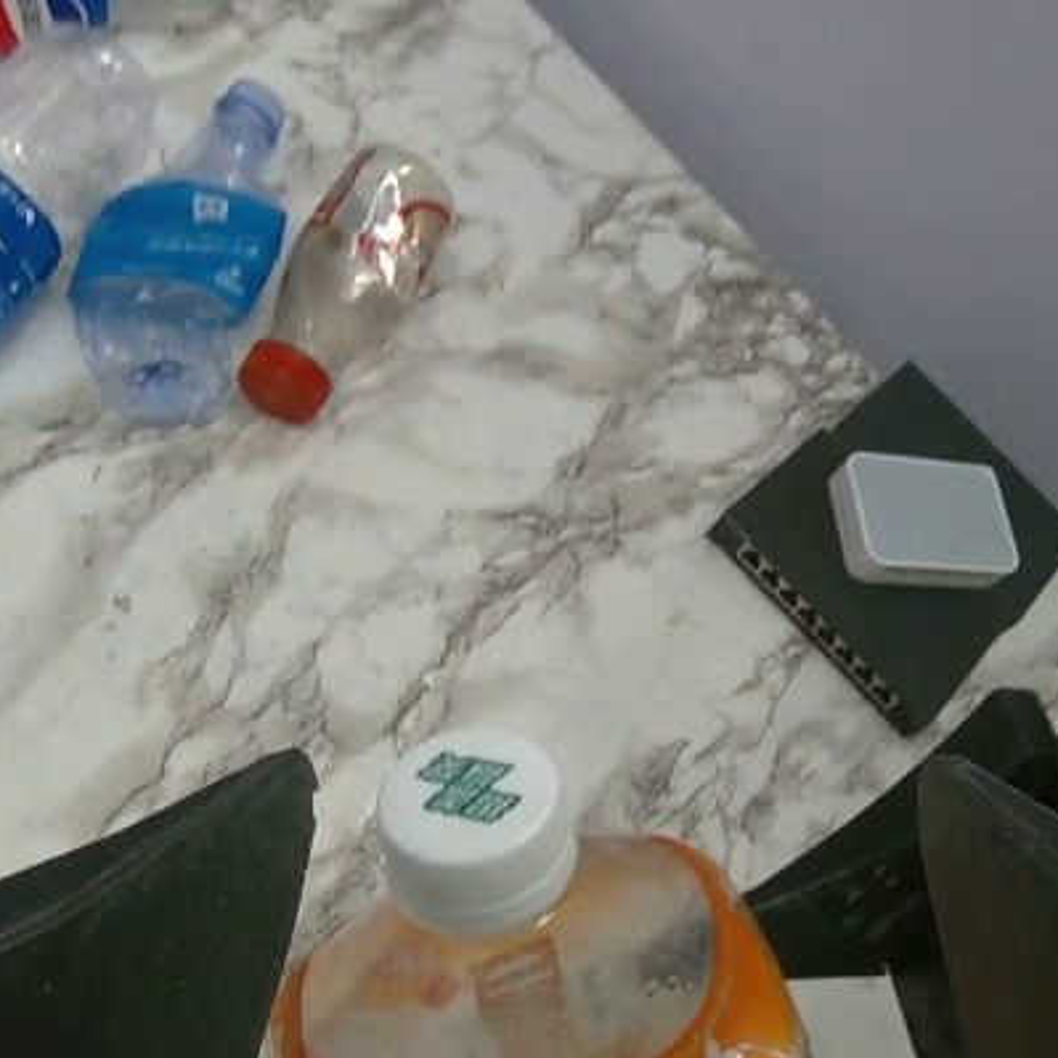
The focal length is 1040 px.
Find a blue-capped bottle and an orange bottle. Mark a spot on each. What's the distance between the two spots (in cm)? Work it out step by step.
Blue-capped bottle: pixel (184, 250), depth ≈ 47.3 cm
Orange bottle: pixel (555, 1008), depth ≈ 18.1 cm
Difference in the image plane ≈ 31.7 cm
Depth difference = 47.3 - 18.1 = 29.2 cm
Straight-line distance = √(difference in the image plane² + depth difference²) = √(31.7² + 29.2²) = 43.1 cm
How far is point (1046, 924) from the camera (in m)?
0.100
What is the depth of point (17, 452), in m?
0.450
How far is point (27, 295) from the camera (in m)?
0.455
